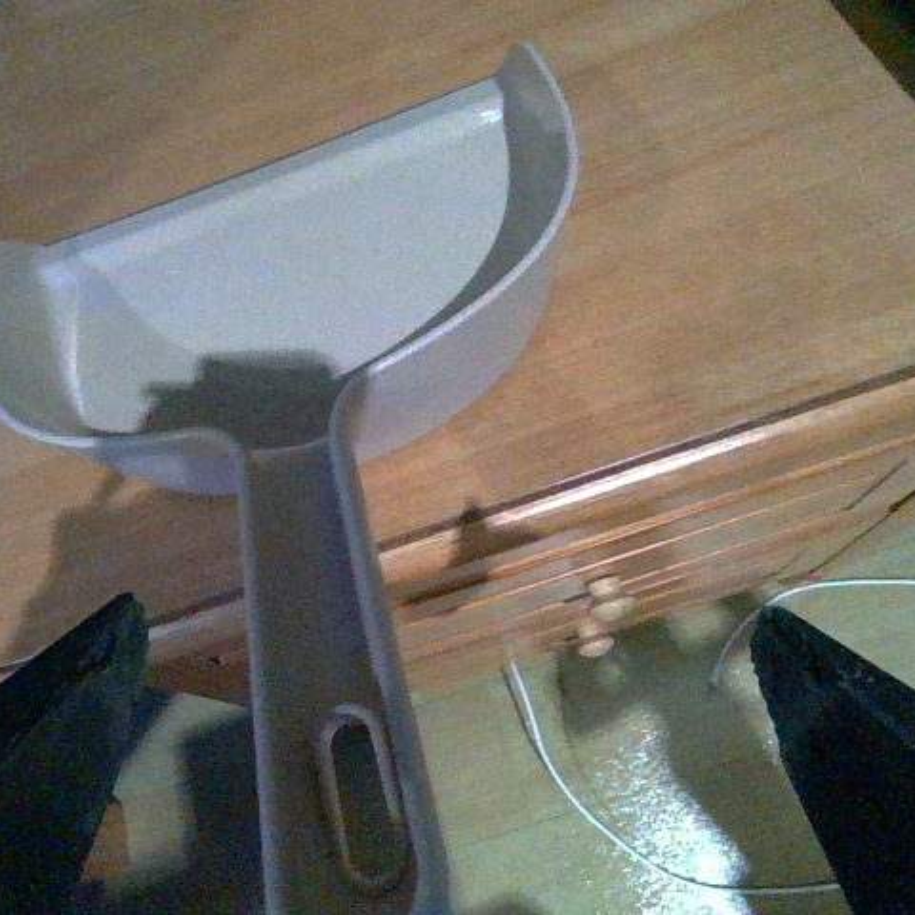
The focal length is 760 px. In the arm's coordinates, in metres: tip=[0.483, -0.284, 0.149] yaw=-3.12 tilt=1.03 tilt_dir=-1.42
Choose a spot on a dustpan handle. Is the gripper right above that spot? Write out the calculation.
Dustpan handle: at (328, 681)
Going straight down, the gripper lands at: (520, 836)
Error right in the picture ≈ -0.030 m
Error up in the picture ≈ 0.007 m
Picture right, in the arm's axes = (cos(yaw), sin(yaw)) = (cos(-3.12), sin(-3.12)) = (-1.000, -0.022)
Picture up, in the arm's axes = (-sin(yaw), cos(yaw)) = (0.022, -1.000)
Move = error right × picture right + error up × picture up = -0.030 × (-1.000, -0.022) + 0.007 × (0.022, -1.000) = (0.030, -0.006) m
Goal = tip + move = (0.483, -0.284) + (0.030, -0.006) = (0.513, -0.290) m
Length of the move = √(0.030² + (-0.006)²) = 0.031 m
Lined up (within 0.02 m)? 0.031 ≥ 0.02, so no
